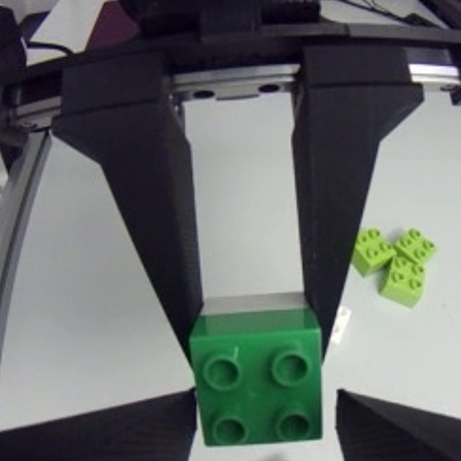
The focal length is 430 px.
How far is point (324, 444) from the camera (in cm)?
27.5
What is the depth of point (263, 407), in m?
0.135
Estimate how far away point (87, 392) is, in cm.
26.8
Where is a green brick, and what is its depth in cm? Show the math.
Pixel: (257, 380)
Endpoints: (253, 313), (262, 443)
Apparent size = sqrt((262 - 253)^2 + (443 - 313)^2) = 130 px
Physical size: about 4.4 cm
Depth = focal length * physical size / apparent size = 430 * 4.4 / 130 = 14.6 cm
